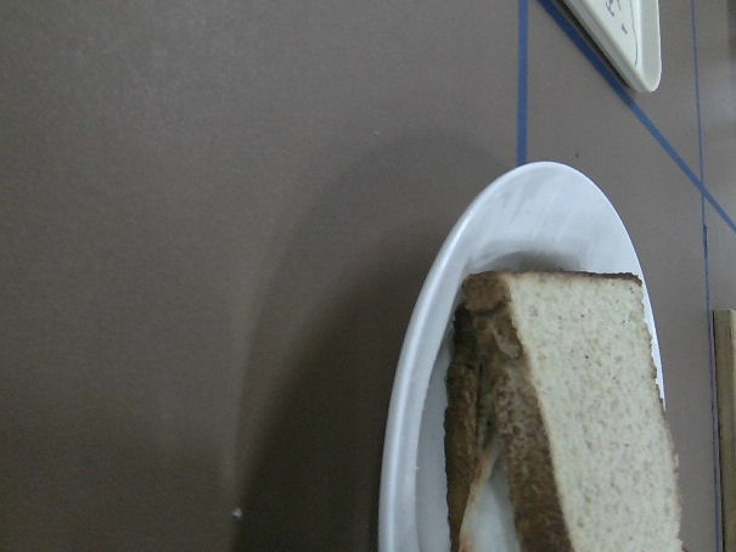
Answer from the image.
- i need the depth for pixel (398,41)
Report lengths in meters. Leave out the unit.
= 0.204
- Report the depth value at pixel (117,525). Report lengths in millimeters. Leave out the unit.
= 117
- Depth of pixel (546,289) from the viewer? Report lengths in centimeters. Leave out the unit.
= 18.9
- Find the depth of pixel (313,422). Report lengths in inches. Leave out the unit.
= 6.3
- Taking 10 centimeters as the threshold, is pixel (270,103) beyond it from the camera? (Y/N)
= Y
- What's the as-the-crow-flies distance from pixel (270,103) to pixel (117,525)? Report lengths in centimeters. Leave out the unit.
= 11.1
